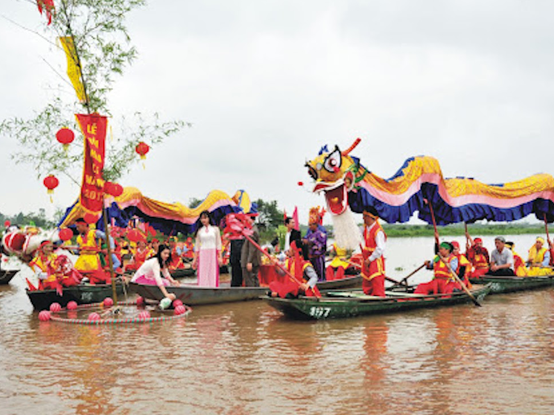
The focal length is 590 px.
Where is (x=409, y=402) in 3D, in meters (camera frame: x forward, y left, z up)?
(5.29, -1.20, -1.77)

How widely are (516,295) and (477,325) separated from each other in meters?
4.66

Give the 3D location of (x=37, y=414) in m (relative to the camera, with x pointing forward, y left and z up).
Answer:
(5.14, 2.09, -1.81)

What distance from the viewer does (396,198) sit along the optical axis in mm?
11940

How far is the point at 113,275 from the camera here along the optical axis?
398 inches

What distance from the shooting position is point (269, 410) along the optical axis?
5.16 meters

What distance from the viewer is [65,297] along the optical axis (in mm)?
11186

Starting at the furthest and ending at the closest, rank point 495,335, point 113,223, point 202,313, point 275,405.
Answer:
1. point 113,223
2. point 202,313
3. point 495,335
4. point 275,405

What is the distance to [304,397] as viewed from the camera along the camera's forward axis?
5.49 meters

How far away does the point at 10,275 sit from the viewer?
17398 mm

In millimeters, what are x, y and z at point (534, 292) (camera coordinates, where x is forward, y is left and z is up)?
(13743, -6039, -2007)

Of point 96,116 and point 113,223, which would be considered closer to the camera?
point 96,116

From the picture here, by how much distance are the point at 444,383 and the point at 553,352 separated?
2.19m

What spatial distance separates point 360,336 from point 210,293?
13.0 ft

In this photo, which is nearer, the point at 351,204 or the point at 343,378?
the point at 343,378

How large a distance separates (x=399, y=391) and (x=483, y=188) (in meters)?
9.48

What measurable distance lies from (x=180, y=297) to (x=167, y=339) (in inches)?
102

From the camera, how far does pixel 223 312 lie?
35.7ft

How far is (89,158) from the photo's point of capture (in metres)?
9.48

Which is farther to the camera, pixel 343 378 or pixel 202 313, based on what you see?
pixel 202 313

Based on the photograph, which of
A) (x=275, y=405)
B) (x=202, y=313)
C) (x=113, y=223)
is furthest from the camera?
(x=113, y=223)

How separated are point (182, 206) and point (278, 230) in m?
4.25

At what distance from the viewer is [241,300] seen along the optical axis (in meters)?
12.2
